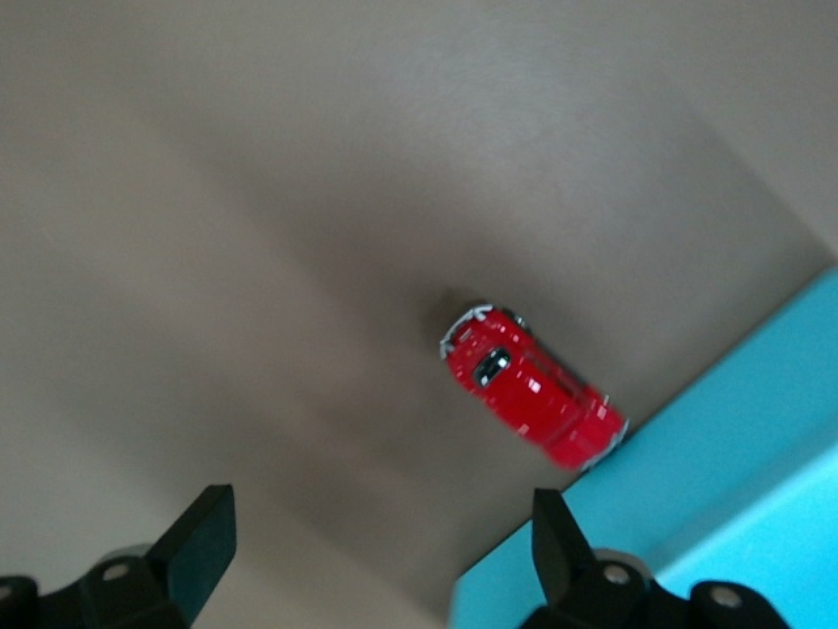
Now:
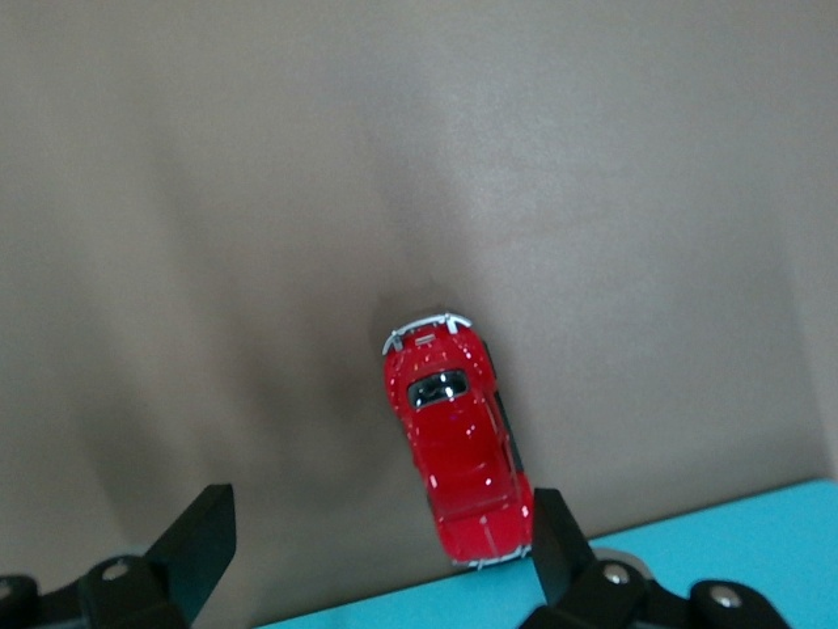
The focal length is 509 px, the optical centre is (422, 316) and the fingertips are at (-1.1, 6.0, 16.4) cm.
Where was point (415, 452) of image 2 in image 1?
[501, 415]
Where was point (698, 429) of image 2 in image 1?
[710, 284]
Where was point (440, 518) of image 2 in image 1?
[543, 447]
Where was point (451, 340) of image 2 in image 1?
[484, 325]
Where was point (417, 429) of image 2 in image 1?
[492, 399]
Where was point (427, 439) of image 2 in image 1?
[504, 402]
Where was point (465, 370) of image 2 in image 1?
[504, 344]
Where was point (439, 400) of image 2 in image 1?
[498, 372]
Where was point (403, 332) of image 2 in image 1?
[449, 337]
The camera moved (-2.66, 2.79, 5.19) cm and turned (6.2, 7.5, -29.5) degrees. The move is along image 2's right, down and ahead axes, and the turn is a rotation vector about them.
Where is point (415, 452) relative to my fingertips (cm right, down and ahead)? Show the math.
Match in image 1: (501, 415)
Lens distortion: small
With the camera's turn undone = (501, 415) rotated by (-6.2, -7.5, 29.5) degrees = (364, 481)
Parallax in x = 364 - 415 = -51 px
Pixels from centre = 364 - 422 = -58 px
Depth = (focal length * move right - pixels from centre * move ahead) / parallax = (509 * (-2.66) - (-58) * 5.19) / (-51) = (-1353.94 - (-301.02)) / (-51) = -1052.92 / (-51) = 20.6 cm
Right of the camera = (x - centre x) * depth / focal length = (415 - 422) * 20.6 / 509 = -0.3 cm
Down from the camera = (y - centre y) * depth / focal length = (452 - 316) * 20.6 / 509 = 5.5 cm
From the fingertips = (right, down, depth) - fingertips = (-0.3, 5.5, 20.6) - (-1.1, 6.0, 16.4) = (0.8, -0.5, 4.2) cm
Between the fingers? no
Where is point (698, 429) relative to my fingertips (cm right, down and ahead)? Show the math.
Match in image 1: (710, 284)
Lens distortion: small
With the camera's turn undone = (710, 284) rotated by (-6.2, -7.5, 29.5) degrees = (600, 460)
Parallax in x = 600 - 698 = -98 px
Pixels from centre = 600 - 422 = 178 px
Depth = (focal length * move right - pixels from centre * move ahead) / parallax = (509 * (-2.66) - 178 * 5.19) / (-98) = (-1353.94 - 923.82) / (-98) = -2277.76 / (-98) = 23.2 cm
Right of the camera = (x - centre x) * depth / focal length = (698 - 422) * 23.2 / 509 = 12.6 cm
Down from the camera = (y - centre y) * depth / focal length = (429 - 316) * 23.2 / 509 = 5.2 cm
From the fingertips = (right, down, depth) - fingertips = (12.6, 5.2, 23.2) - (-1.1, 6.0, 16.4) = (13.7, -0.8, 6.8) cm
Between the fingers? no
